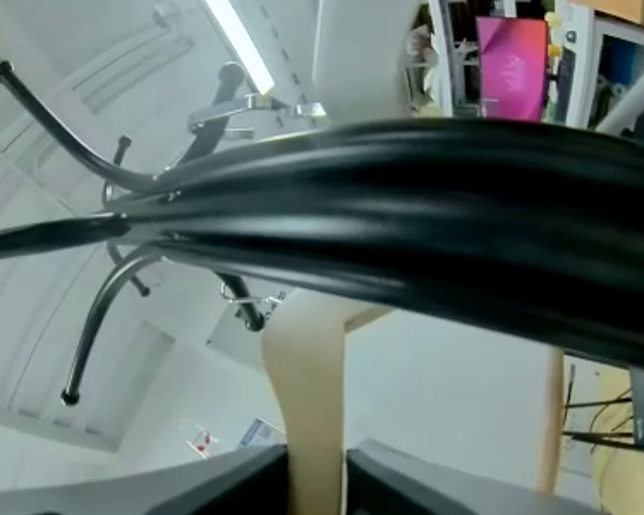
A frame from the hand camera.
Operator: Where along the depth axis is the spot at (241, 210), counting from the camera?
Robot: 9.8 cm
Operator: What's the distance to the black metal coat rack at (492, 205) from the camera position?
Robot: 5.4 cm
Operator: Work out how far the spot at (148, 428) is from the camera's viewpoint.
Robot: 115.3 cm
Operator: distance the black metal coat rack at (492, 205) and the spot at (105, 335)
Robot: 194.0 cm
Operator: Tell me whether the spot at (105, 335) is closer to the camera than the spot at (354, 292).
Robot: No
Operator: Which is the more faraway one, the spot at (423, 390) or the spot at (282, 153)?
Robot: The spot at (423, 390)
Operator: Need depth of the spot at (110, 292) from the camera.
Robot: 17.8 cm
